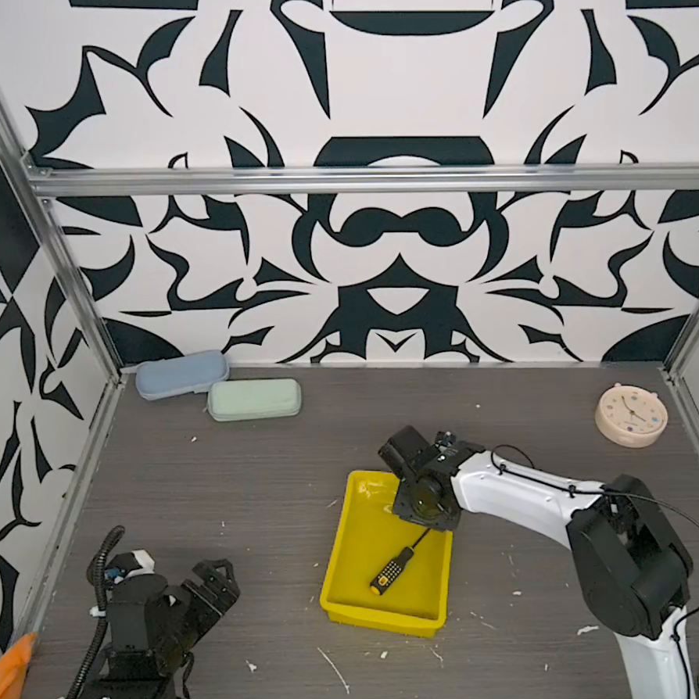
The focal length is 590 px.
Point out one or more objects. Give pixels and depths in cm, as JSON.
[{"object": "blue glasses case", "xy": [169, 376], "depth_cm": 119.0}, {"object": "pink round clock", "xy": [628, 416], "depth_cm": 112.1}, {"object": "green glasses case", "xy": [238, 399], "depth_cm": 114.3}]
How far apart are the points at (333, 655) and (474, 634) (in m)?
0.211
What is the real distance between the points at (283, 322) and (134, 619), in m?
0.726
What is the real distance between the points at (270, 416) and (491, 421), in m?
0.423
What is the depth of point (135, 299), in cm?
114.9
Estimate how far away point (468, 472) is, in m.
0.690
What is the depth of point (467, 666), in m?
0.854
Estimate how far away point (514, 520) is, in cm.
65.3
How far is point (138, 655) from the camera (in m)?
0.609
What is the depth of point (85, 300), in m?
1.122
